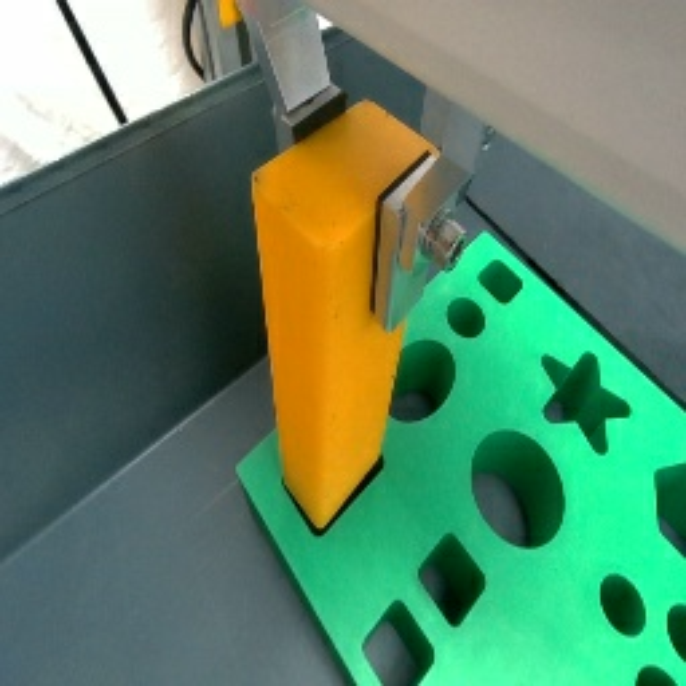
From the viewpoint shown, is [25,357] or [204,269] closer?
[25,357]

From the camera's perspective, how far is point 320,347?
137mm

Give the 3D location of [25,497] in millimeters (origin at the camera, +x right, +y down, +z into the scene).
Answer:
(-192, 71, 256)

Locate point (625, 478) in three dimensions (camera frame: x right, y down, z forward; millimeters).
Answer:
(168, 59, 239)

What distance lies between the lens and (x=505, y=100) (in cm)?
7.0

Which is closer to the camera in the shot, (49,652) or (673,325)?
(49,652)

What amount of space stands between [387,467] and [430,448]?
0.03 m

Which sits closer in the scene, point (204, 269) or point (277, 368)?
point (277, 368)

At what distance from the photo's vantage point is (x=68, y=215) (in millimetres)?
216

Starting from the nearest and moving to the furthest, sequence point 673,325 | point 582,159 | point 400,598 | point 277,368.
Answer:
1. point 582,159
2. point 277,368
3. point 400,598
4. point 673,325

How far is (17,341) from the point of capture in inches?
8.76

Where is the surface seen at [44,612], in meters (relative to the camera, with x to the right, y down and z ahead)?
(-0.176, 0.122, 0.250)

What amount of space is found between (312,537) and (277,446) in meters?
0.04

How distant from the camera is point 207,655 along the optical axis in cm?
24.2

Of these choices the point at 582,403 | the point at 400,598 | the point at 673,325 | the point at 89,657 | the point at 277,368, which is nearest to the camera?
the point at 277,368

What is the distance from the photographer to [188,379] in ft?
0.98

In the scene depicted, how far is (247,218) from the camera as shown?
280 mm

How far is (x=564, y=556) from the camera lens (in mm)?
220

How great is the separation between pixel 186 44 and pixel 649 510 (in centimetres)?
36.5

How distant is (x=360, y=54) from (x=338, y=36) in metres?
0.02

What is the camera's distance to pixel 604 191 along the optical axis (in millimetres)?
66

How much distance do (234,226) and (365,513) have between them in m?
0.16

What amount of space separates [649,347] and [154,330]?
36.7cm
